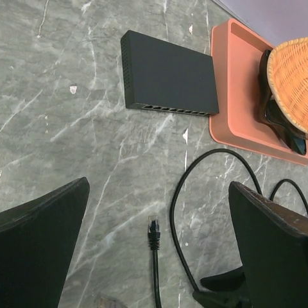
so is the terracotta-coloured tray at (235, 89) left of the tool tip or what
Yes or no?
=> No.
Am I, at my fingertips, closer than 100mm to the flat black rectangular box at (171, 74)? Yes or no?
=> No.
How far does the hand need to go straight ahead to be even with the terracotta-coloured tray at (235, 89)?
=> Still 310mm.
